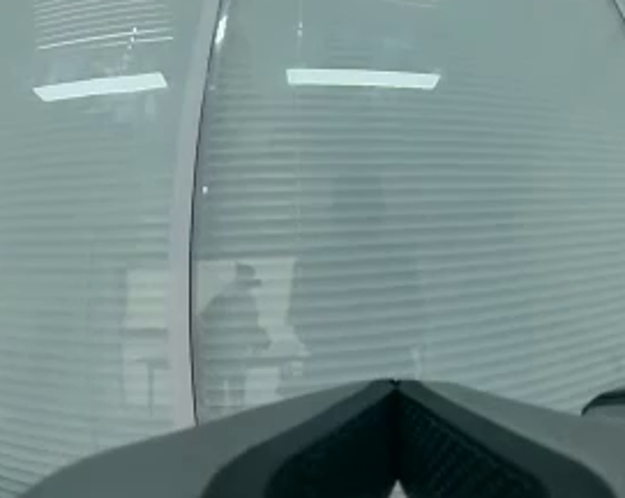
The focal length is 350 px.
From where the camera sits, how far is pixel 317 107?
1.781 ft

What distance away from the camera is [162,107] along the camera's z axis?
0.542m

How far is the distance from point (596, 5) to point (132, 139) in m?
1.147

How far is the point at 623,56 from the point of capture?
57.0cm

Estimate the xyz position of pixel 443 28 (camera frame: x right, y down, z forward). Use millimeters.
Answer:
(247, -439, 572)

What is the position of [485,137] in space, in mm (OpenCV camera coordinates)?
(297, -194, 532)

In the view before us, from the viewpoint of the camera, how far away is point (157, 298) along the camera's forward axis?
493 millimetres

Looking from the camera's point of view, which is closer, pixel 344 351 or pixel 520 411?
pixel 520 411

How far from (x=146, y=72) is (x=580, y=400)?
926mm

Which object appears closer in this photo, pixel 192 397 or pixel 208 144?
pixel 192 397

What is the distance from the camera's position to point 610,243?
0.495m

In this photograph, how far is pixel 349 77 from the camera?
1.813 feet

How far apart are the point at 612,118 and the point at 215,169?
80.1cm

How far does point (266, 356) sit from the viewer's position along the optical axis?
0.482 metres

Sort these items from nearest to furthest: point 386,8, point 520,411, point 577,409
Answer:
point 520,411 < point 577,409 < point 386,8

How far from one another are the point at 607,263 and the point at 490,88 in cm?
40.0

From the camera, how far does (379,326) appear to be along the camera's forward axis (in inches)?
19.11

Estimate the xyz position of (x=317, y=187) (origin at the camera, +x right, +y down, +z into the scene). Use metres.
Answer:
(0.006, -0.091, 0.520)

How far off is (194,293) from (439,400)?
451 mm

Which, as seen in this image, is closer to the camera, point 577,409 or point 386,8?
point 577,409

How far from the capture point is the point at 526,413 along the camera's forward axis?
0.074 meters

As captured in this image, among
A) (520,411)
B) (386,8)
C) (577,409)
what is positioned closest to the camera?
(520,411)

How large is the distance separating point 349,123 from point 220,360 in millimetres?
405
